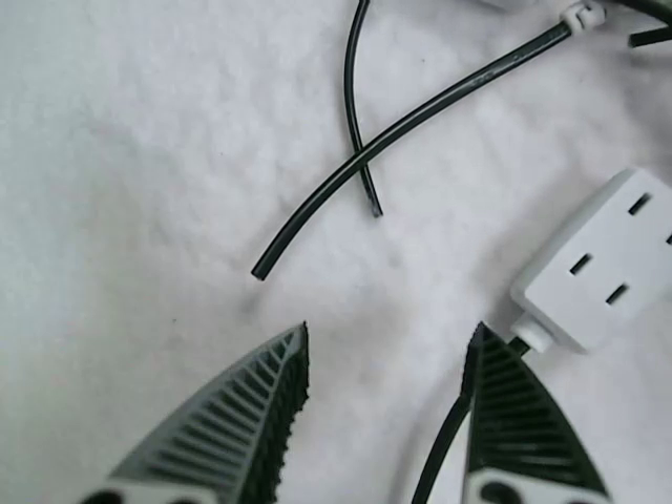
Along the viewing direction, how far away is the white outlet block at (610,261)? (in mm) 137 millimetres
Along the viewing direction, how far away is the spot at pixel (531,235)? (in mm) 150 millimetres
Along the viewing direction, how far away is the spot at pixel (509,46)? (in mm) 156 millimetres
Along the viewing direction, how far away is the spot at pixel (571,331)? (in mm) 137 millimetres
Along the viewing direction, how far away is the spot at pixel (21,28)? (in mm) 200 millimetres
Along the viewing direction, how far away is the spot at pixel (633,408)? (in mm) 139 millimetres
